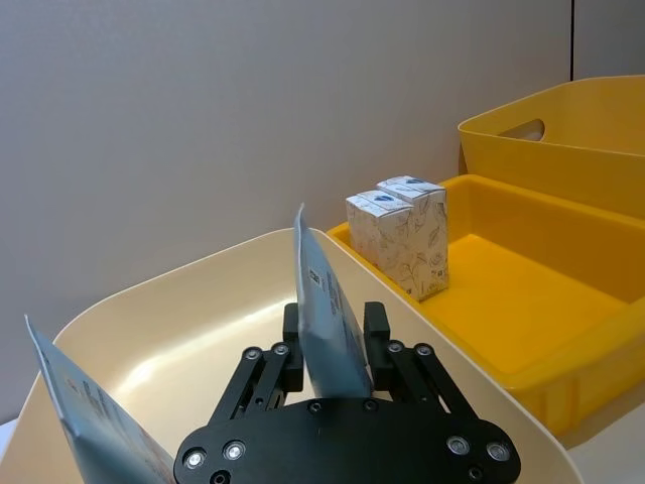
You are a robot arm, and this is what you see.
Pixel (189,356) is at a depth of 15.1in.
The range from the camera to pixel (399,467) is 4.0in.
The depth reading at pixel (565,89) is 18.7in.
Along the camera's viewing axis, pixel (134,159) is 13.4in out.
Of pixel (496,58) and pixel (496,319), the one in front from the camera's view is pixel (496,319).
